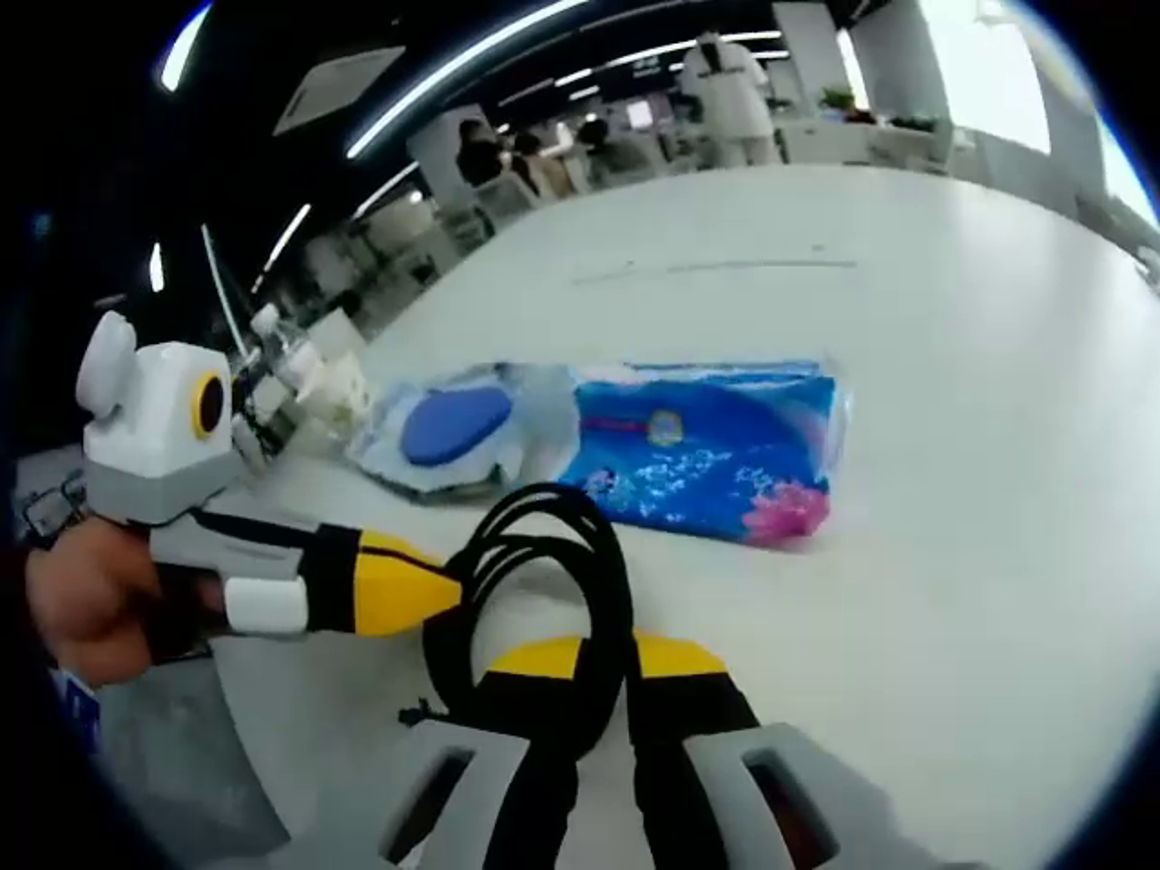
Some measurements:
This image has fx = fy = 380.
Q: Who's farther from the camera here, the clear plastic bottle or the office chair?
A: The office chair
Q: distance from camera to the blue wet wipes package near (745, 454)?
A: 16.1 centimetres
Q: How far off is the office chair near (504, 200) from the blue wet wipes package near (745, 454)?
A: 263.3 centimetres
